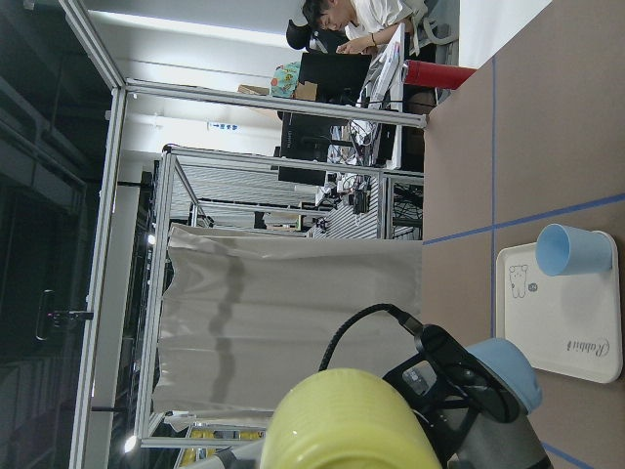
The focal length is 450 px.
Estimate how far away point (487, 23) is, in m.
1.278
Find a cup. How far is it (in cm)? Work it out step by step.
Location: (567, 249)
Endpoints: (573, 228), (573, 274)
Apparent size = 274 - 228 = 46 px
Physical size ~ 6.5 cm
Distance = focal length * physical size / apparent size = 450 * 6.5 / 46 = 63.6 cm
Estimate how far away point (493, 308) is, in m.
0.957
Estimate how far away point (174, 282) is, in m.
1.827
